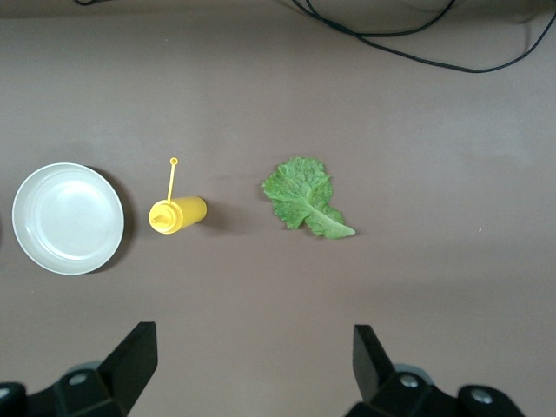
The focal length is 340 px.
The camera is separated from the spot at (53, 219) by 60.3 cm.
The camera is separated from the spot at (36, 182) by 58.8 cm.
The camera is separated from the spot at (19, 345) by 63.2 cm.
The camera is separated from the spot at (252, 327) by 61.7 cm.
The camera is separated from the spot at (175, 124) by 59.0 cm.
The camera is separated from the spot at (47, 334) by 62.9 cm.
